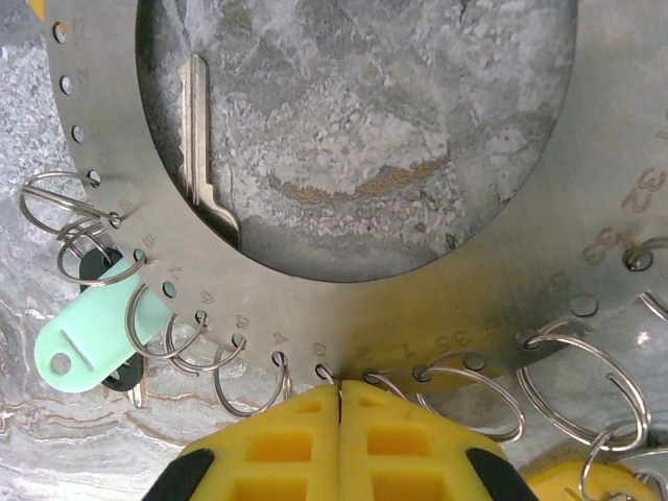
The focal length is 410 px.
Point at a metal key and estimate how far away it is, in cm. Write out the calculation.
Location: (195, 174)
Opposite edges: (182, 64), (216, 231)
Apparent span = sqrt((216 - 182)^2 + (231 - 64)^2) = 170 px
Real span: about 3.9 cm
Distance from the camera = focal length * real span / apparent span = 410 * 3.9 / 170 = 9.4 cm
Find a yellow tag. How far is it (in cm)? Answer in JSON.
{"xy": [555, 484], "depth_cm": 8.7}
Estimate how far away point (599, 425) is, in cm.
8.2
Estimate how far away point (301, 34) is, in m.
0.081
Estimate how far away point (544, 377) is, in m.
0.083
